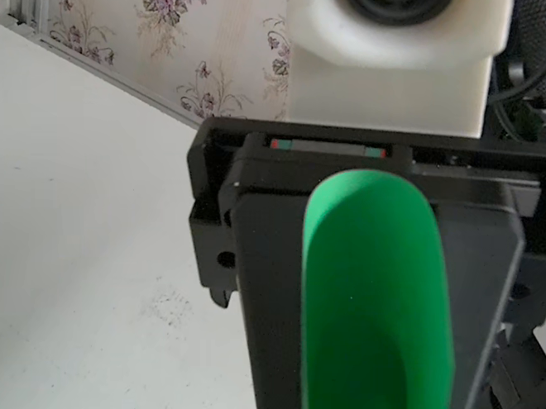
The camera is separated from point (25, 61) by 75.7 centimetres.
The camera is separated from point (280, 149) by 15.0 centimetres.
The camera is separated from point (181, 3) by 79.7 centimetres.
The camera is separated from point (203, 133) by 15.5 centimetres.
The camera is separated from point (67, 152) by 66.1 centimetres.
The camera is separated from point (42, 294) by 52.6 centimetres.
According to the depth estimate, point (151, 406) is 48.5 centimetres from the camera.
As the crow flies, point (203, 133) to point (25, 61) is 69.5 centimetres.
